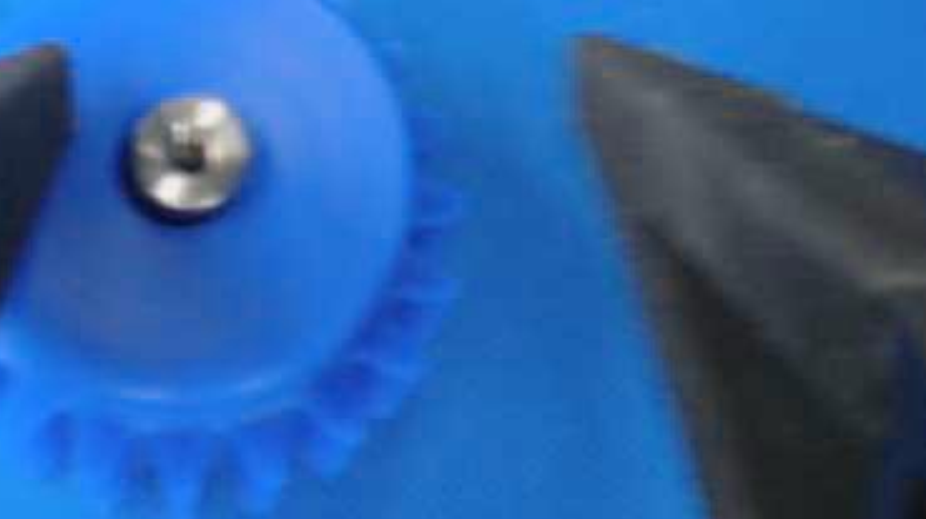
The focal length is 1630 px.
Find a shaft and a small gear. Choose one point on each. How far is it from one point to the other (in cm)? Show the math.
Shaft: at (189, 156), depth ~ 15.9 cm
Small gear: at (244, 272), depth ~ 15.8 cm
Offset across the image ~ 1.2 cm
Depth offset = 15.9 - 15.8 = 0.1 cm
Distance = sqrt(offset across the image**2 + depth offset**2) = sqrt(1.2**2 + 0.1**2) = 1.2 cm
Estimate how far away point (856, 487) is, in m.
0.117
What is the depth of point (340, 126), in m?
0.164
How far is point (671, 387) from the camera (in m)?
0.133
